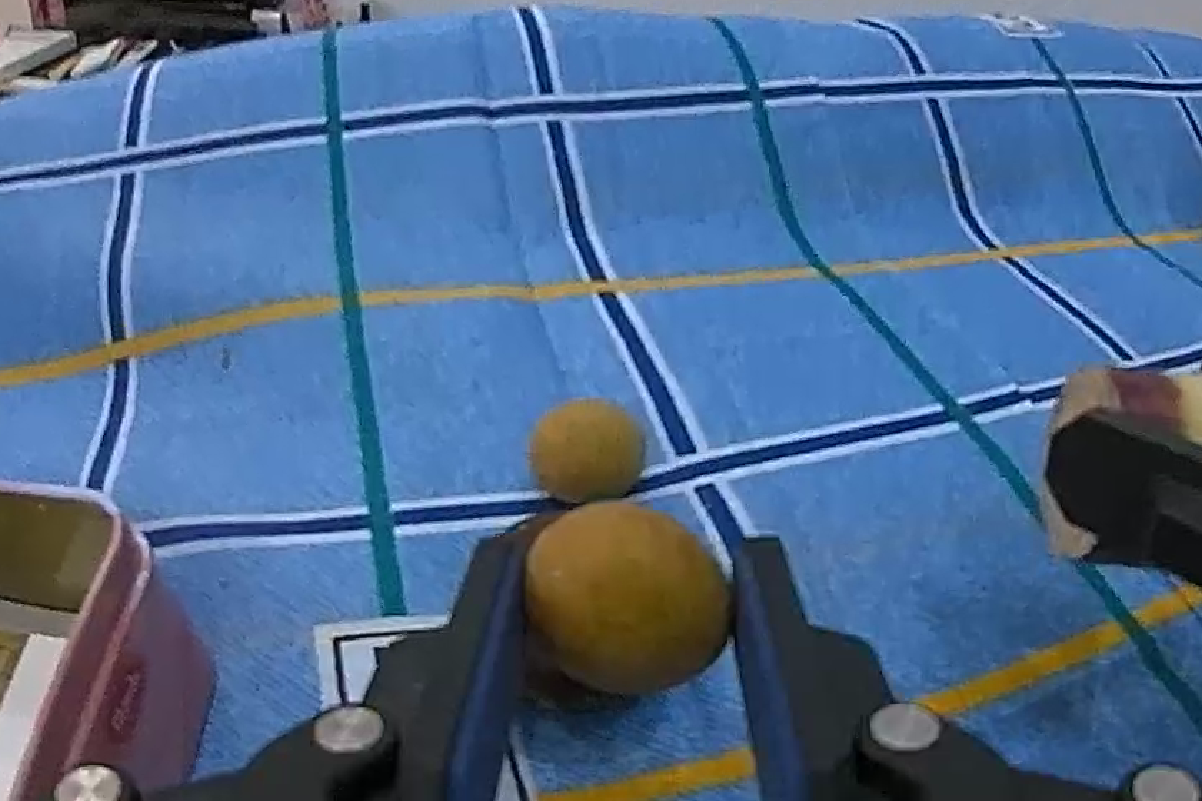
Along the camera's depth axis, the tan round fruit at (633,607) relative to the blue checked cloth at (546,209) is closer.
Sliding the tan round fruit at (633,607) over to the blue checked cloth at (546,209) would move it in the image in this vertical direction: up.
